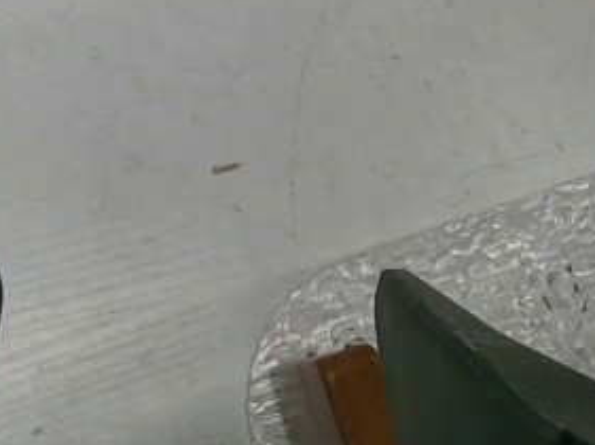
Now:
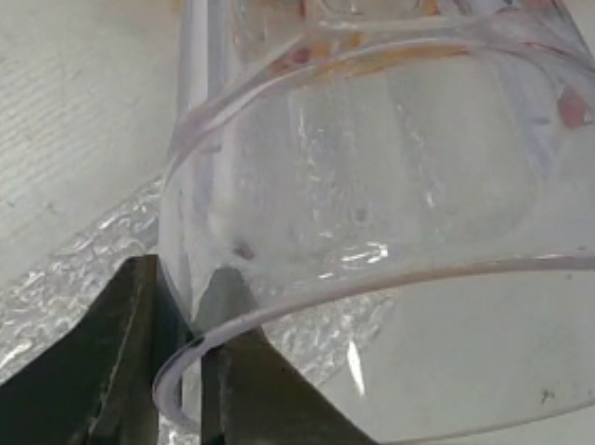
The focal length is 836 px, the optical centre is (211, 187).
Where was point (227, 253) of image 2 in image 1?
moved
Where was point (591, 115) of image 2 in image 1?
out of view
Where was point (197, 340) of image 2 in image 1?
on the gripper
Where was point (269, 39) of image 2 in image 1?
out of view
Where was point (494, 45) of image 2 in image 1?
out of view
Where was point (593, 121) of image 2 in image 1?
out of view
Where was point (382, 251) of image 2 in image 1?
moved
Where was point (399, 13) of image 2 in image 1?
out of view
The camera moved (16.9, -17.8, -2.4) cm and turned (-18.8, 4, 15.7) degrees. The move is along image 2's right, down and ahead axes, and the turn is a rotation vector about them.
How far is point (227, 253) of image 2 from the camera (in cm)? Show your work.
Same point in image 1: it moved, so can't triangulate
Estimated depth ≈ 10.6 cm
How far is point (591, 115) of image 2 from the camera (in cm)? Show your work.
Same point in image 1: out of view, so can't triangulate
Estimated depth ≈ 11.0 cm
